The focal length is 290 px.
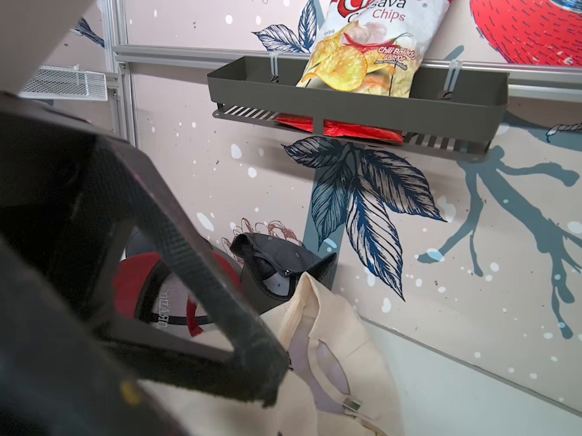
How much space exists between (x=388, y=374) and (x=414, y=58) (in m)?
0.401

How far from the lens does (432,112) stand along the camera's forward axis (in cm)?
34.1

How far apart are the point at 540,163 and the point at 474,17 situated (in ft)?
0.722

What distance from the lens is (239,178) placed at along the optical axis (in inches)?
27.31

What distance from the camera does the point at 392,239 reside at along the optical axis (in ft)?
1.909

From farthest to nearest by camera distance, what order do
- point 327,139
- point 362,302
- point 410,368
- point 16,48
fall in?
point 362,302, point 327,139, point 410,368, point 16,48

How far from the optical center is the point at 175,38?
0.652m

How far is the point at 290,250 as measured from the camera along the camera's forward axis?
626mm

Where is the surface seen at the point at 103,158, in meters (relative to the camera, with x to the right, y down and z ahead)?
(-0.051, -0.015, 0.075)

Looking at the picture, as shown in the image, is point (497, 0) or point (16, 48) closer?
point (16, 48)

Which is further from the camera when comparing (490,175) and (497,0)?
(490,175)

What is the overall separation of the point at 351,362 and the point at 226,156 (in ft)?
1.610

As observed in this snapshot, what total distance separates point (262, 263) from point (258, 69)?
0.357m

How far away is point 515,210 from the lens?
49.2cm

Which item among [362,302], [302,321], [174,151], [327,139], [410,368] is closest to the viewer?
[302,321]

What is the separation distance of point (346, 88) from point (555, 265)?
0.418m

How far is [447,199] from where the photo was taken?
52.7 cm

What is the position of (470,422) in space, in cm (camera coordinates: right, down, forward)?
(24.7, 26.6, 42.2)

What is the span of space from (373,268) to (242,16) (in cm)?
54.1

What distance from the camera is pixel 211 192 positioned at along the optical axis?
739mm

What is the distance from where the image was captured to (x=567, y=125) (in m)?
0.439

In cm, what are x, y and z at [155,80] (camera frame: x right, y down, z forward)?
(-34.5, -32.3, 71.3)

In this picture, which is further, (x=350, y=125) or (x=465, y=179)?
(x=465, y=179)
